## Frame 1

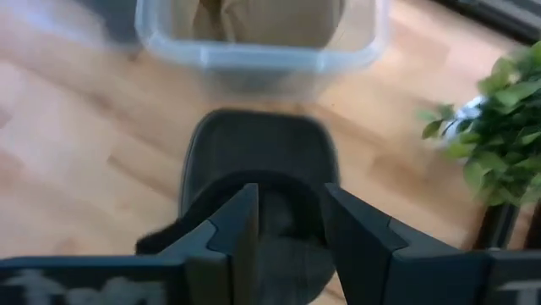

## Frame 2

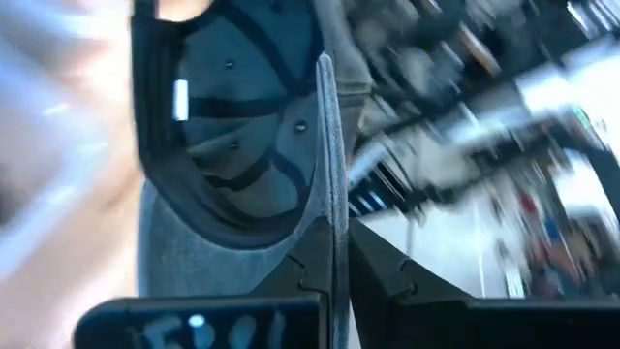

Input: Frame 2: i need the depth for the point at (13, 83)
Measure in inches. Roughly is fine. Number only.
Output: 13
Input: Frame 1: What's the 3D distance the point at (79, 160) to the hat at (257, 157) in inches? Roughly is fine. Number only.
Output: 8
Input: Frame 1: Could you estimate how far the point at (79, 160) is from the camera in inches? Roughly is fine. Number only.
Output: 13
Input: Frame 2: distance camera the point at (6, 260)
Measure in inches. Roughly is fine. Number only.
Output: 11
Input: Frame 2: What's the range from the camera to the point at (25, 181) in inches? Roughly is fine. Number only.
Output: 12
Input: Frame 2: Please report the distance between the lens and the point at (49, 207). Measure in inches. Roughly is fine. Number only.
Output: 13
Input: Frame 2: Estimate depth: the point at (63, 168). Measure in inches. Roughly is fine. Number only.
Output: 14
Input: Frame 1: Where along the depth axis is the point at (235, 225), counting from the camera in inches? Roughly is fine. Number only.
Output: 3
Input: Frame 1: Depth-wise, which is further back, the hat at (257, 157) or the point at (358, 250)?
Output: hat at (257, 157)
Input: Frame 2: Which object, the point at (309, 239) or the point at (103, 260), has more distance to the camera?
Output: point at (103, 260)
